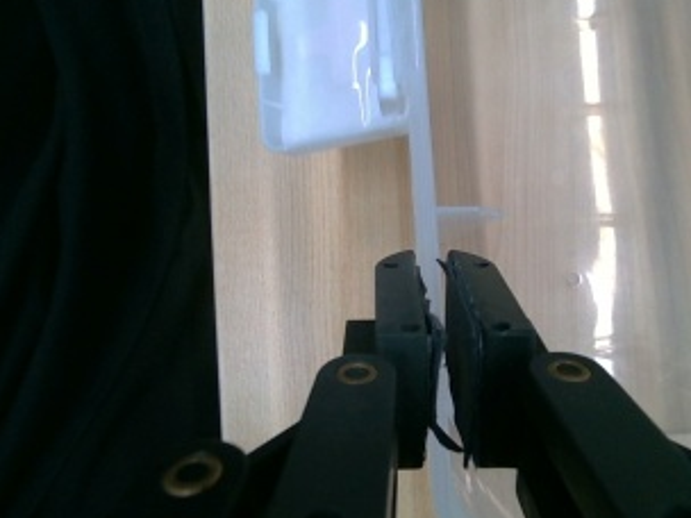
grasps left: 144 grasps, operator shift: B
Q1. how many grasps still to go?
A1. There are 144 grasps left.

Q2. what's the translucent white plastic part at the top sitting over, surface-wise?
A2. It's over the light wood-grain surface.

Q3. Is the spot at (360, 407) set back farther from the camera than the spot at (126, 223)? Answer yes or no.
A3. No

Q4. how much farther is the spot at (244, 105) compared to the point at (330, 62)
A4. 7.4 centimetres

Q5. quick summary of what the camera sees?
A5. Black gripper jaws are around the edge of a clear plastic piece on a light wood-grain surface, with a translucent white plastic part at the top and dark fabric on the left.

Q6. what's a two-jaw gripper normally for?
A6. It's for grasping and holding objects.

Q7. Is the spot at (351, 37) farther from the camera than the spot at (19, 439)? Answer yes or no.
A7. No

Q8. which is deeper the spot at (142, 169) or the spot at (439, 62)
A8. The spot at (142, 169)

